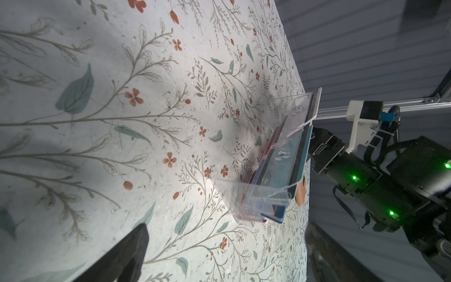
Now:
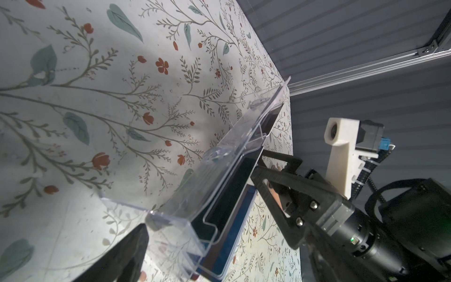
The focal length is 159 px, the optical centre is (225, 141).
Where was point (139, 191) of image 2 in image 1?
[244, 134]
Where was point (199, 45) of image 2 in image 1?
[270, 68]
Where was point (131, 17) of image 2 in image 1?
[251, 50]
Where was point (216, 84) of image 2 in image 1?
[275, 93]
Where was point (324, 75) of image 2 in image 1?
[344, 106]
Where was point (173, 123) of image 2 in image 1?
[257, 107]
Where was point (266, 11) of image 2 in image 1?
[306, 52]
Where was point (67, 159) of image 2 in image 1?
[231, 106]
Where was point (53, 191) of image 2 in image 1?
[227, 117]
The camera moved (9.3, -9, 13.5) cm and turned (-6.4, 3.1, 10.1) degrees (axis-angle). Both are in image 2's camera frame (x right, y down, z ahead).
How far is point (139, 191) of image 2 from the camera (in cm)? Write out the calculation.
Match in image 1: (244, 134)
Lens distortion: small
With the camera's turn undone = (244, 134) rotated by (6.4, -3.1, -10.1) degrees = (232, 114)
Shift in x = 232 − 139 = 93 px
Pixels from centre = 232 − 225 = 7 px
Depth = (focal length × move right − pixels from centre × move ahead) ÷ shift = (159 × 9.3 − 7 × 13.5) ÷ 93 = (1478.7 − 94.5) ÷ 93 = 1384.2 ÷ 93 = 14.9 cm
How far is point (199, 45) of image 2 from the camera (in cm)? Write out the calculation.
Match in image 1: (270, 68)
Lens distortion: small, but non-square pixels can throw off triangulation
Depth ≈ 23.3 cm
